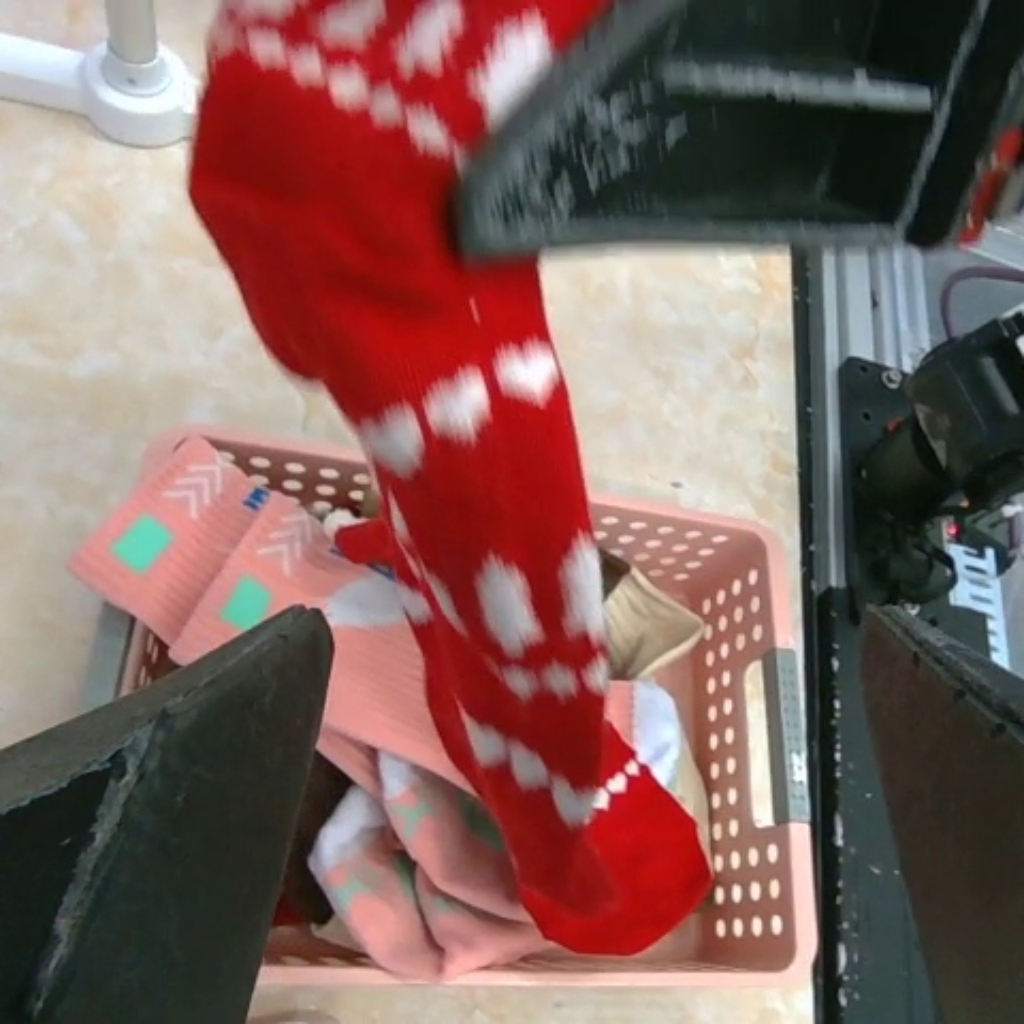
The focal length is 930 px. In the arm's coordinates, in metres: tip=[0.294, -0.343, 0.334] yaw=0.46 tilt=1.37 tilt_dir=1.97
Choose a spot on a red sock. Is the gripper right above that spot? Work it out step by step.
Red sock: at (359, 90)
Going straight down, the gripper lands at: (412, 844)
Error right in the picture ≈ -0.046 m
Error up in the picture ≈ 0.049 m
Picture right, in the arm's axes = (cos(yaw), sin(yaw)) = (cos(0.46), sin(0.46)) = (0.896, 0.444)
Picture up, in the arm's axes = (-sin(yaw), cos(yaw)) = (-0.444, 0.896)
Move = error right * picture right + error up * picture up = -0.046 * (0.896, 0.444) + 0.049 * (-0.444, 0.896) = (-0.063, 0.023) m
New position = tip + move = (0.294, -0.343) + (-0.063, 0.023) = (0.231, -0.320) m
Length of the move = sqrt((-0.063)^2 + 0.023^2) = 0.067 m
Lined up (within 0.02 m)? 0.067 >= 0.02, so no
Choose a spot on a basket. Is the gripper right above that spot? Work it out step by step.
Basket: at (743, 944)
Going straight down, the gripper lands at: (412, 844)
Error right in the picture ≈ 0.156 m
Error up in the picture ≈ -0.029 m
Picture right, in the arm's axes = (cos(yaw), sin(yaw)) = (cos(0.46), sin(0.46)) = (0.896, 0.444)
Picture up, in the arm's axes = (-sin(yaw), cos(yaw)) = (-0.444, 0.896)
Move = error right * picture right + error up * picture up = 0.156 * (0.896, 0.444) + (-0.029) * (-0.444, 0.896) = (0.153, 0.043) m
New position = tip + move = (0.294, -0.343) + (0.153, 0.043) = (0.447, -0.300) m
Length of the move = sqrt(0.153^2 + 0.043^2) = 0.159 m
Lined up (within 0.02 m)? 0.159 >= 0.02, so no
